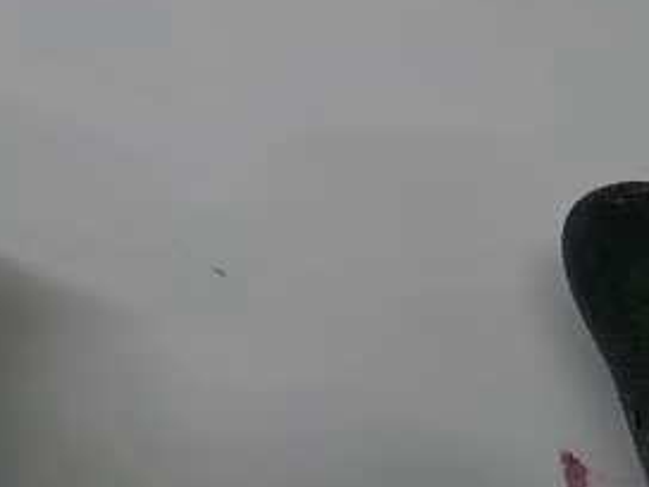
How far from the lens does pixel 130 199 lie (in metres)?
0.125

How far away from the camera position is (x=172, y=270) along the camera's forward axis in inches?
4.72

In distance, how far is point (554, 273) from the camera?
0.122 m

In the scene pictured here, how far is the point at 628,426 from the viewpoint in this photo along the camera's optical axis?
10.7 centimetres

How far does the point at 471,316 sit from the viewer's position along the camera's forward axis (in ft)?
0.386

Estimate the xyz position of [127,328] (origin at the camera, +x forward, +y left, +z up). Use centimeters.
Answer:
(11.5, 2.4, -1.0)

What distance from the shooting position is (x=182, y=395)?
0.366 feet

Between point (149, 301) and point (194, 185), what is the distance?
19 millimetres

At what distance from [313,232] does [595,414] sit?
3.8 centimetres

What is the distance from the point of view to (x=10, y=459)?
105 mm

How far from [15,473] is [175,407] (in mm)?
20

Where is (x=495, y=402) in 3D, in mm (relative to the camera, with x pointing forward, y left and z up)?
(113, -19, -18)

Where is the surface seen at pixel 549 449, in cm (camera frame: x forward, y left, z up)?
(11.1, -2.4, -2.2)

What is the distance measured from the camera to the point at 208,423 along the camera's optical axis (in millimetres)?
110

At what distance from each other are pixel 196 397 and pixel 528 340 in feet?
0.129

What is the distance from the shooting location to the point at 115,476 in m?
0.106
